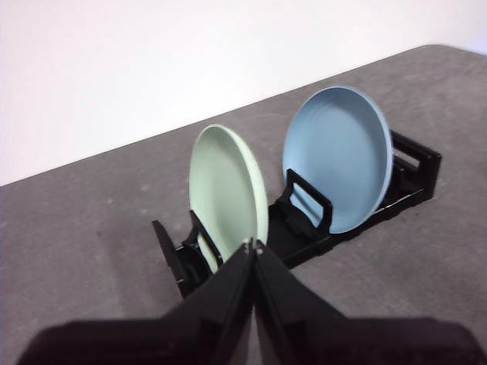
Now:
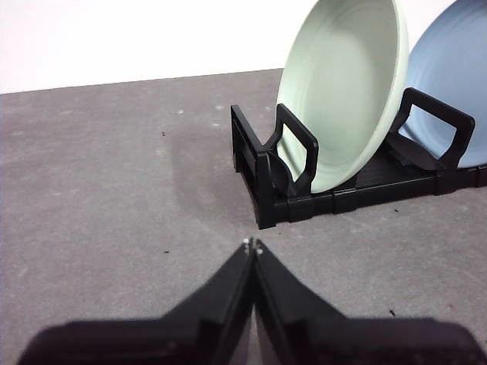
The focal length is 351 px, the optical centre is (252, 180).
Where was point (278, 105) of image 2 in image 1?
[190, 211]
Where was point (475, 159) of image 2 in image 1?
[341, 225]
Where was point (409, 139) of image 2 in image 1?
[297, 208]
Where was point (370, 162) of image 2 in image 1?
[271, 234]
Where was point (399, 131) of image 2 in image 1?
[290, 201]
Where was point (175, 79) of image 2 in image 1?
[98, 157]
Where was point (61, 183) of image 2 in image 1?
[21, 314]
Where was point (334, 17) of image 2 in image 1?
[216, 143]
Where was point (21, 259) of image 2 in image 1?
out of view
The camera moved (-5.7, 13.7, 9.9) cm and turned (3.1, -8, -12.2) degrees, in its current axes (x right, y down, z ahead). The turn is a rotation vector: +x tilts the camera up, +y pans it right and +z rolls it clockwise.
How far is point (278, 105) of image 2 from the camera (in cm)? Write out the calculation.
Match in image 1: (190, 211)
Lens distortion: small
Corrected for the turn = (190, 211) rotated by (-3.1, 8, 12.2) degrees = (232, 221)
Parallax in y = 221 − 105 = 116 px
Pixels from centre = 221 − 180 = 41 px
Depth = (focal length × move down − pixels from centre × move ahead) ÷ parallax = (351 × 13.7 − 41 × 9.9) ÷ 116 = (4808.7 − 405.9) ÷ 116 = 4402.8 ÷ 116 = 38.0 cm
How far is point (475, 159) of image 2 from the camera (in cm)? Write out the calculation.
Match in image 1: (341, 225)
Lens distortion: small
Corrected for the turn = (341, 225) rotated by (-3.1, 8, 12.2) degrees = (382, 271)
Parallax in y = 271 − 159 = 112 px
Pixels from centre = 271 − 180 = 91 px
Depth = (focal length × move down − pixels from centre × move ahead) ÷ parallax = (351 × 13.7 − 91 × 9.9) ÷ 112 = (4808.7 − 900.9) ÷ 112 = 3907.8 ÷ 112 = 34.9 cm
